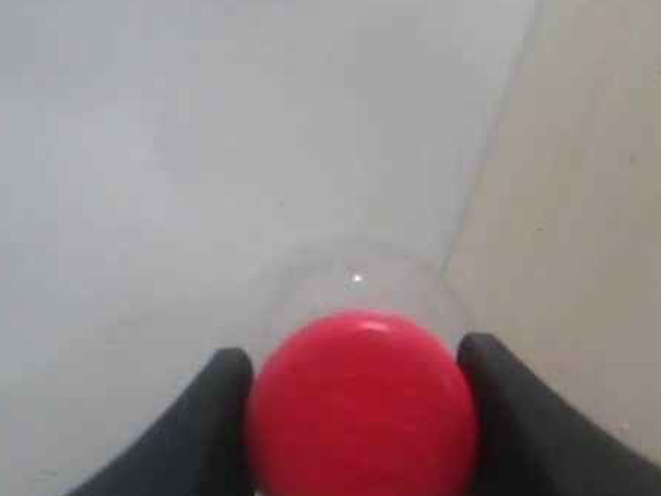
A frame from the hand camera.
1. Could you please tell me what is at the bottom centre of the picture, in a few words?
A shiny red rounded object
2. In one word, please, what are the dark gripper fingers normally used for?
Grasping
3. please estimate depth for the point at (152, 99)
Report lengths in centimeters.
Somewhere near 29.7 centimetres.
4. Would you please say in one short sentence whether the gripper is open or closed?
The gripper is open, with its fingers apart.
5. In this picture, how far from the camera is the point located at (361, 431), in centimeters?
Somewhere near 10.7 centimetres.
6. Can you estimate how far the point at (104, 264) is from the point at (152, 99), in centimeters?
They're about 7.1 centimetres apart.
